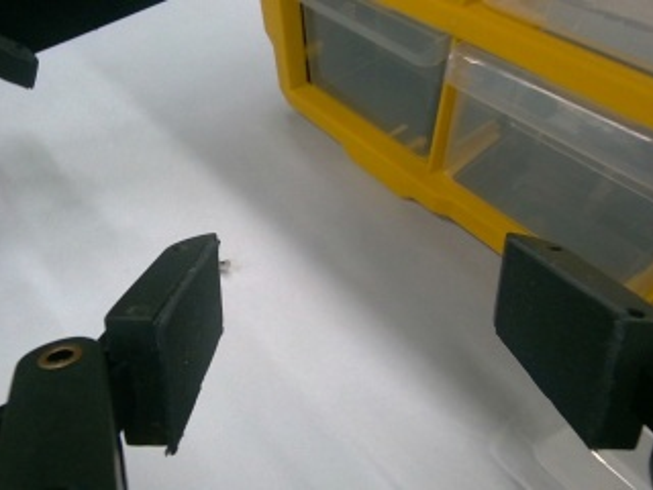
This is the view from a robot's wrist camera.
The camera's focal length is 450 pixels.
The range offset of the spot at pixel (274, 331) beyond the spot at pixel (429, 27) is 34mm.
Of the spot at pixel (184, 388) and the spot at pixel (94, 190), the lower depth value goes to the spot at pixel (184, 388).
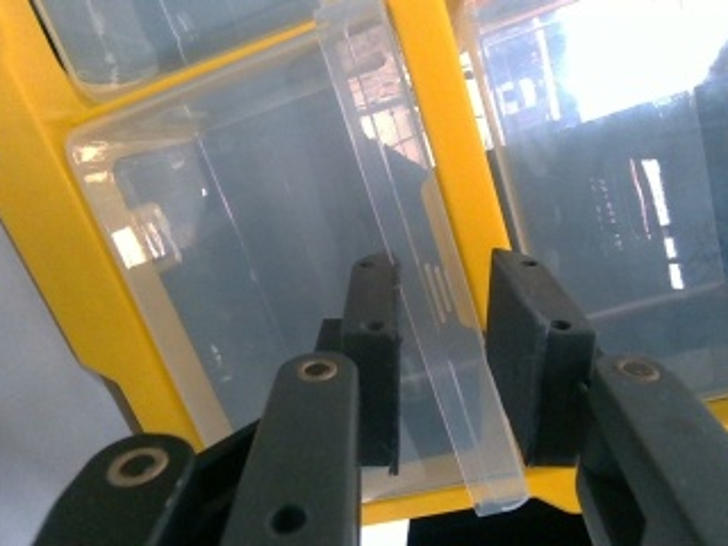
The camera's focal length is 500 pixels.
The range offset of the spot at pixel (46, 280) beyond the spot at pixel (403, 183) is 40mm.
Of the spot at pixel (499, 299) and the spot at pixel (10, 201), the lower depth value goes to the spot at pixel (499, 299).
